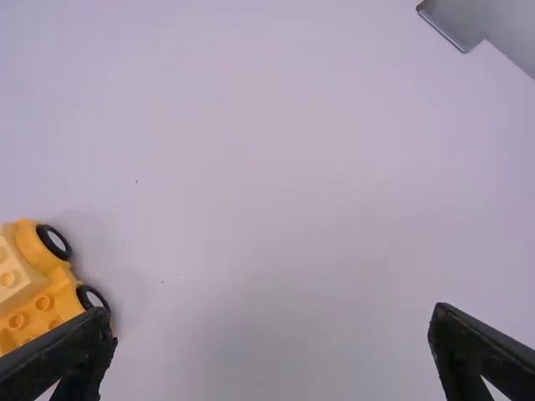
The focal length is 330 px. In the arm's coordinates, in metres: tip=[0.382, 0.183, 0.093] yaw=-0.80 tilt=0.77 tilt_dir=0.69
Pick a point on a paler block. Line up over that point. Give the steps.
Paler block: pixel (16, 276)
Spot straight below the gripper: (255, 316)
Error right in the image ≈ -0.130 m
Error up in the image ≈ 0.020 m
Image right, in the arm's axes = (cos(yaw), sin(yaw)) = (cos(-0.80), sin(-0.80)) = (0.697, -0.717)
Image up, in the arm's axes = (-sin(yaw), cos(yaw)) = (0.717, 0.697)
Move = error right × image right + error up × image up = -0.130 × (0.697, -0.717) + 0.020 × (0.717, 0.697) = (-0.076, 0.107) m
New position = tip + move = (0.382, 0.183) + (-0.076, 0.107) = (0.306, 0.290) m
Length of the move = √((-0.076)² + 0.107²) = 0.131 m
Lined up to begin with (within 0.02 m)? 0.131 ≥ 0.02, so no
